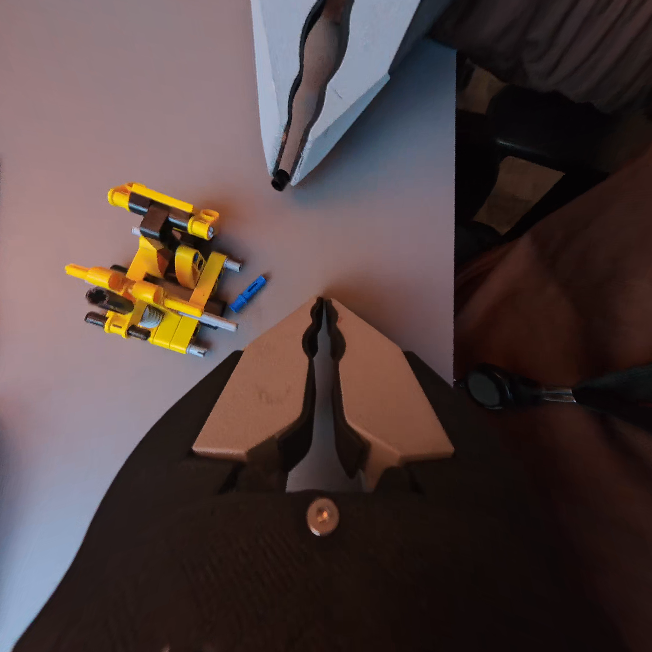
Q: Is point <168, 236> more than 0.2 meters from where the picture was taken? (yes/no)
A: no
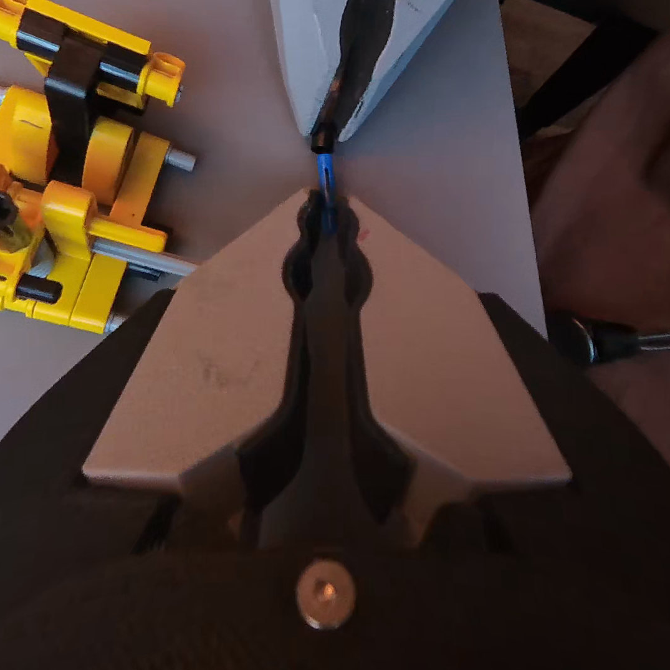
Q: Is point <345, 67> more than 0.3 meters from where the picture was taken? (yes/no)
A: no
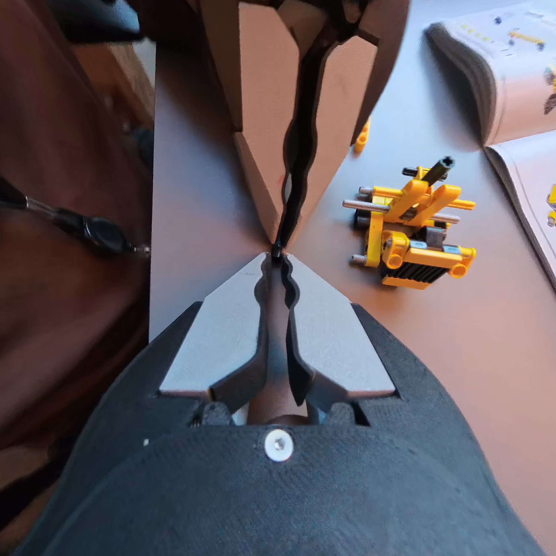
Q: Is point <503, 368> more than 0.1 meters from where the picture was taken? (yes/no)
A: yes
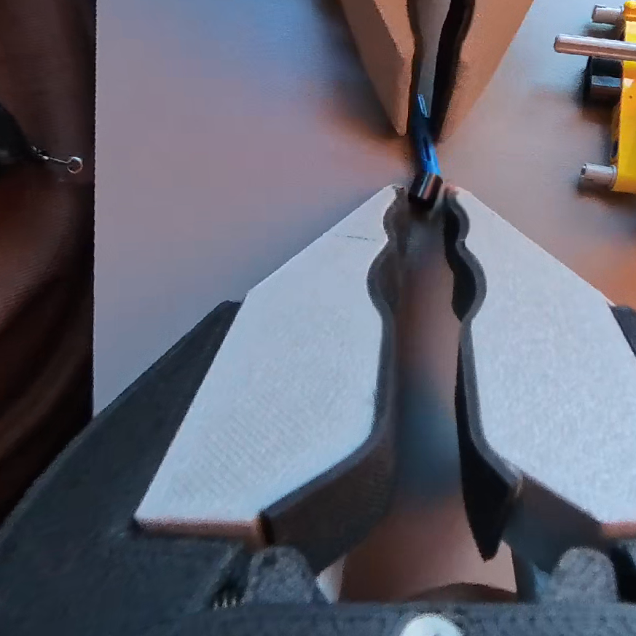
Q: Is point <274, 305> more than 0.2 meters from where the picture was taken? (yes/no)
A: no
